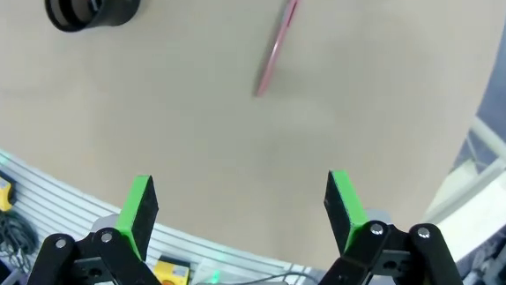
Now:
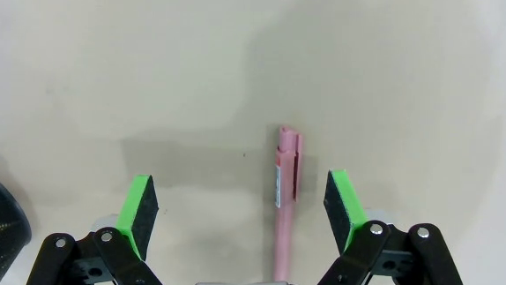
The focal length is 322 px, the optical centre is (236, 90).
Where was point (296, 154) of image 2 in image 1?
[296, 3]
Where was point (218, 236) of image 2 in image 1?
[246, 37]
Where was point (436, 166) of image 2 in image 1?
[355, 40]
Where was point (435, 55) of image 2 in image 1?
out of view
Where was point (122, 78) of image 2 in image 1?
out of view
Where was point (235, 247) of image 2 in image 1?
[251, 47]
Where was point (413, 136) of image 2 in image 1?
[346, 18]
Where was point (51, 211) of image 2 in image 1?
[162, 2]
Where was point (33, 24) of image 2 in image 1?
out of view
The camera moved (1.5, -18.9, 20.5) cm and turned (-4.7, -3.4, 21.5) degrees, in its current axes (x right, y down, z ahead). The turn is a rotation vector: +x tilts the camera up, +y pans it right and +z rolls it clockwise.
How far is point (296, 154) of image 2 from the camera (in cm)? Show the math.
Match in image 1: (296, 3)
Lens distortion: small
Corrected for the turn = (296, 3) rotated by (4.7, 3.4, -21.5) degrees = (275, -47)
Disparity in y = -47 − 154 = -201 px
Pixels from centre = -47 − 90 = -137 px
Depth = (focal length × move down − pixels from centre × move ahead) / disparity = (322 × (-18.9) − (-137) × 20.5) / (-201) = (-6085.8 − (-2808.5)) / (-201) = -3277.3 / (-201) = 16.3 cm
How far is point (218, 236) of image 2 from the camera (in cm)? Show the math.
Match in image 1: (246, 37)
Lens distortion: too large to triangulate
Depth ≈ 18.0 cm
